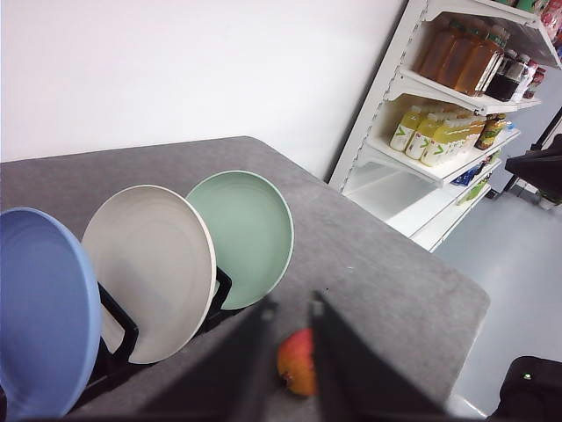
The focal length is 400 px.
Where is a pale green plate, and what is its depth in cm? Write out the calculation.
Location: (244, 211)
Opposite edges: (227, 171), (267, 293)
Apparent span = √((267 - 227)² + (293 - 171)²) = 128 px
Physical span ≈ 19.2 cm
Depth = focal length · physical span / apparent span = 400 · 19.2 / 128 = 60.0 cm
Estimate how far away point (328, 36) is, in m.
1.256
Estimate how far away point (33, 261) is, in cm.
39.7
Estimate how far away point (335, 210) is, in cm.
99.8
